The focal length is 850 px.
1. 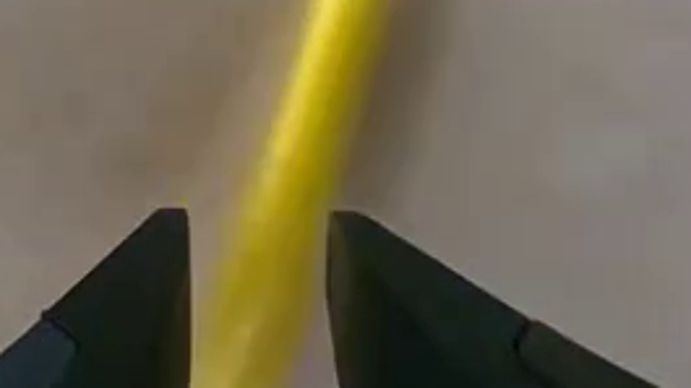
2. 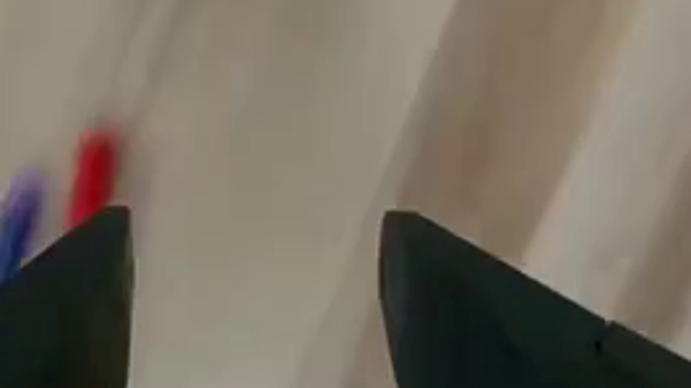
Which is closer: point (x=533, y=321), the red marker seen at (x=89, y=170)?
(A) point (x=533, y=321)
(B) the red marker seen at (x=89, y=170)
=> A
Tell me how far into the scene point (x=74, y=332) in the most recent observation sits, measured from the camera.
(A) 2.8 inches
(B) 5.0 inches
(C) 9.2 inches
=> A
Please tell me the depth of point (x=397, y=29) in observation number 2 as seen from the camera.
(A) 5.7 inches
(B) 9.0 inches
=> B
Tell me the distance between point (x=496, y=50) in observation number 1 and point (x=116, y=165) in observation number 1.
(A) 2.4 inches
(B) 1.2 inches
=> A
